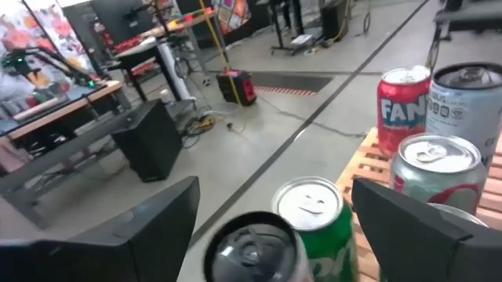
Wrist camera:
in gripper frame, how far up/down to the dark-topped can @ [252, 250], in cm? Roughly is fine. Move 4 centimetres down.
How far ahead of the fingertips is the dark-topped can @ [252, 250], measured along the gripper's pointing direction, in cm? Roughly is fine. Approx. 1 centimetre.
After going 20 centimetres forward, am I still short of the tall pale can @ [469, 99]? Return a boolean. False
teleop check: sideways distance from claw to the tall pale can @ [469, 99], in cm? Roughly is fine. Around 16 centimetres right.
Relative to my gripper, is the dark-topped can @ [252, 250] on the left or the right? Left, I think.
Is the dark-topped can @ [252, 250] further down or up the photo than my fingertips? The dark-topped can @ [252, 250] is further down in the photo.
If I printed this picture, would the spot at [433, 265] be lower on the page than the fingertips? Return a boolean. True.
